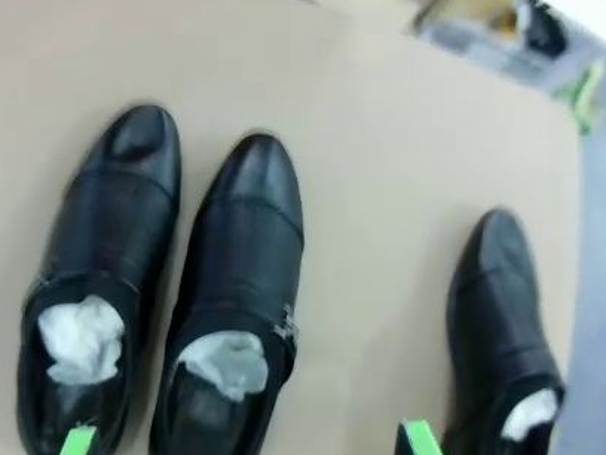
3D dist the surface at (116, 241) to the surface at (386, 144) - 25.5 cm.
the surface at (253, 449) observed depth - 31.0 cm.
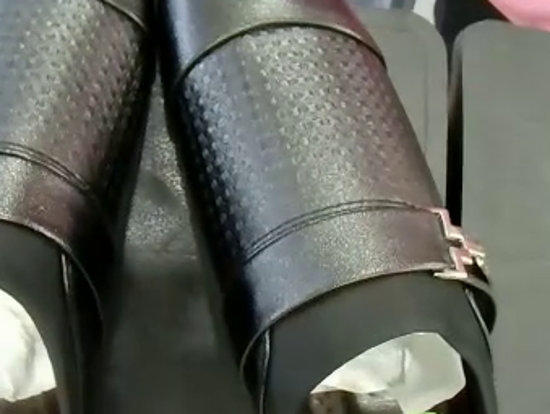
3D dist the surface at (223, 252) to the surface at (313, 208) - 3.1 cm.
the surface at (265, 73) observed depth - 18.3 cm.
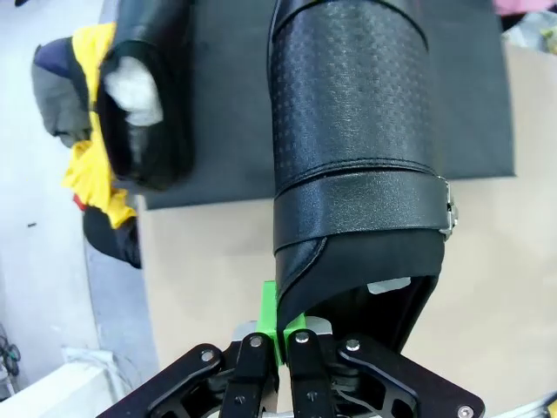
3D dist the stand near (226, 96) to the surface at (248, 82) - 2.6 cm.
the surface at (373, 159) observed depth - 10.3 cm.
